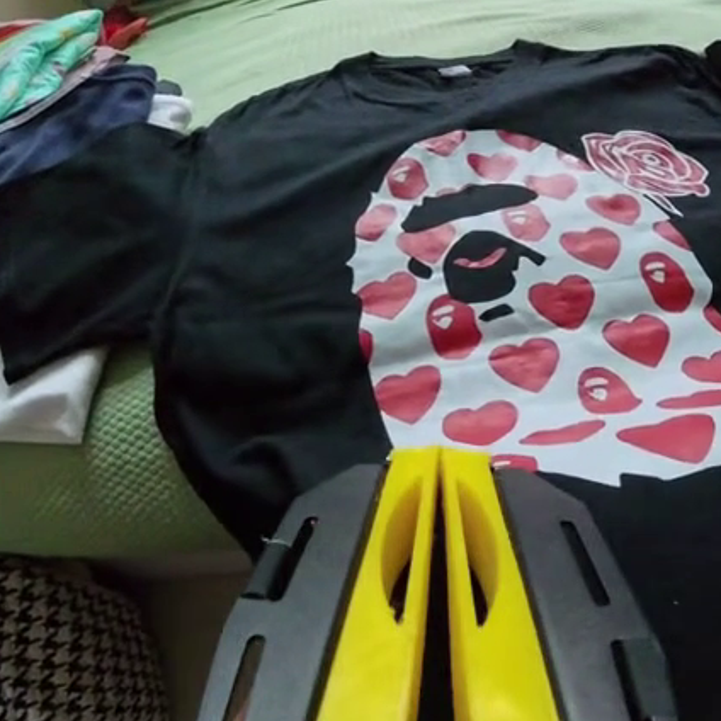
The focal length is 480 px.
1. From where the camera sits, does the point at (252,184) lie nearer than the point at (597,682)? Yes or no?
no
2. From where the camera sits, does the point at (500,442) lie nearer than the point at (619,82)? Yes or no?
yes
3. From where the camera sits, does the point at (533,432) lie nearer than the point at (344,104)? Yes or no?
yes
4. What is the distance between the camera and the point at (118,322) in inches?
13.3
